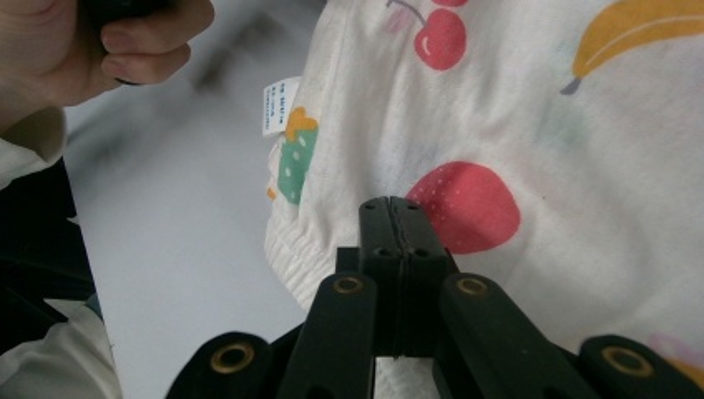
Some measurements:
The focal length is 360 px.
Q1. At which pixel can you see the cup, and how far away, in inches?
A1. no cup visible

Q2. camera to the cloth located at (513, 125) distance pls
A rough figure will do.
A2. 4 in

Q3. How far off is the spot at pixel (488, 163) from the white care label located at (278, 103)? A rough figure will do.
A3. 4 in

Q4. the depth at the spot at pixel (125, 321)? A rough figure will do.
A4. 8 in

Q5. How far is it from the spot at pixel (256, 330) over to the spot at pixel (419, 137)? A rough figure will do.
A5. 4 in

